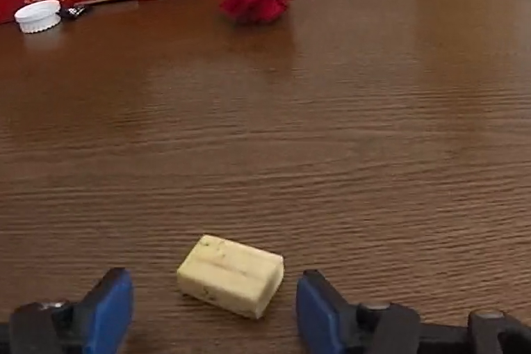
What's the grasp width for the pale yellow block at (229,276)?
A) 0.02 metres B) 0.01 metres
A) 0.02 metres

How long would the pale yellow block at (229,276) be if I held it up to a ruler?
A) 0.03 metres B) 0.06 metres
A) 0.03 metres

